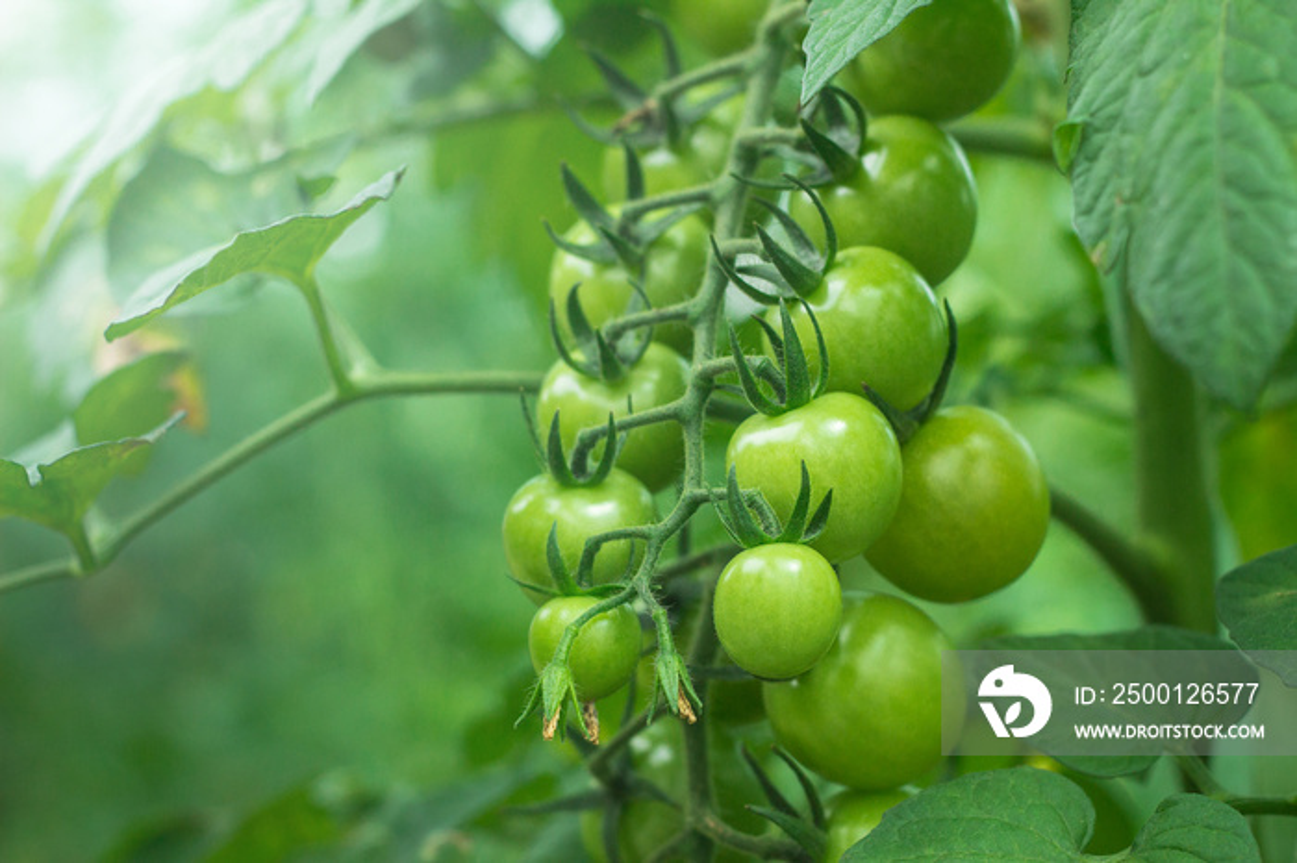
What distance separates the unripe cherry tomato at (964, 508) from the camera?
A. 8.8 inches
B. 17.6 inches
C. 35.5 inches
A
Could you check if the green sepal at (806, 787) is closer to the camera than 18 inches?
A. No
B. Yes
B
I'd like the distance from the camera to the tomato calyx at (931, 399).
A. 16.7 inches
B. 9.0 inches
B
